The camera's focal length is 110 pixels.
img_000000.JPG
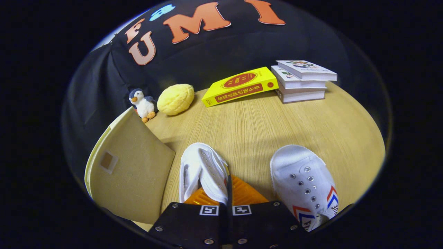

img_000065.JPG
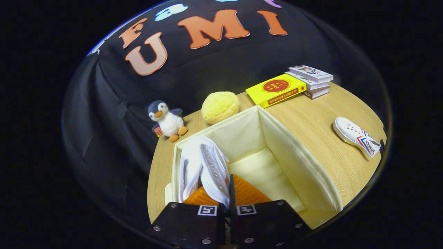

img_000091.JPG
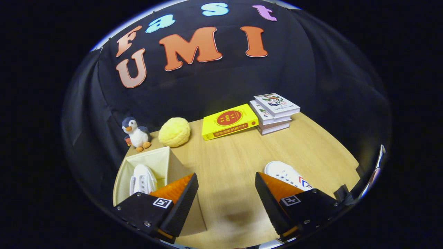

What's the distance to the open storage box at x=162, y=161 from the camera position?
27 centimetres
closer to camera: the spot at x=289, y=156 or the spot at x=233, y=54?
the spot at x=289, y=156
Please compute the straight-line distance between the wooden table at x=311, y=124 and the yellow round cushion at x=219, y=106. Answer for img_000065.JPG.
33 centimetres
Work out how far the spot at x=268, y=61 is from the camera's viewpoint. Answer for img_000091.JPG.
57 centimetres
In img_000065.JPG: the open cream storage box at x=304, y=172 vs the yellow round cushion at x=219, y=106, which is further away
the yellow round cushion
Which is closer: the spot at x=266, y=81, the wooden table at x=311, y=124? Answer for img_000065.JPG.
the wooden table at x=311, y=124
